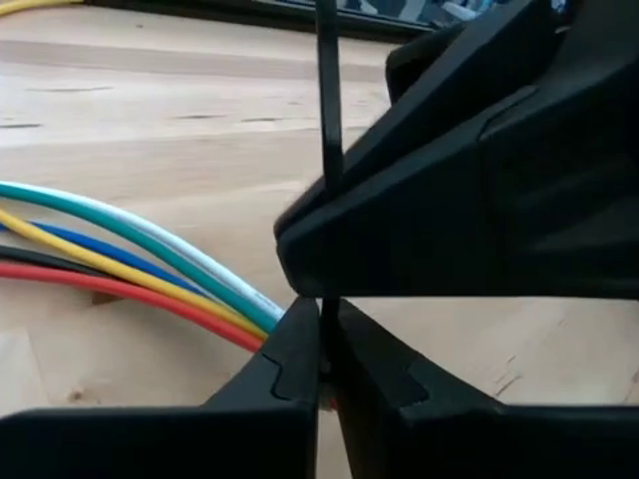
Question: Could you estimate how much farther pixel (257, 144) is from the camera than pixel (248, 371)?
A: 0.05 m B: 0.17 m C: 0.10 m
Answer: B

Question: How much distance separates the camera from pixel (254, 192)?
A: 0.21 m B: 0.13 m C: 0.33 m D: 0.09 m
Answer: A

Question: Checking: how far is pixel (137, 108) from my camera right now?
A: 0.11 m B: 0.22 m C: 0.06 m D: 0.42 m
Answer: B

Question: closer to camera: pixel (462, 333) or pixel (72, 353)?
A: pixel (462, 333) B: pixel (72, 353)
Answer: B

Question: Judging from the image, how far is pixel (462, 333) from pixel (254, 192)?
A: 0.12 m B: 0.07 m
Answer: A

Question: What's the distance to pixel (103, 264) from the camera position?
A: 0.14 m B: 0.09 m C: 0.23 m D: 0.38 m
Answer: A

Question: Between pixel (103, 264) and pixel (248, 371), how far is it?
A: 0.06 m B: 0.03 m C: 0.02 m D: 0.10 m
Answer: D

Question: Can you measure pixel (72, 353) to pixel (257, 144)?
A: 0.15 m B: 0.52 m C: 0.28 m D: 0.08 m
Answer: A

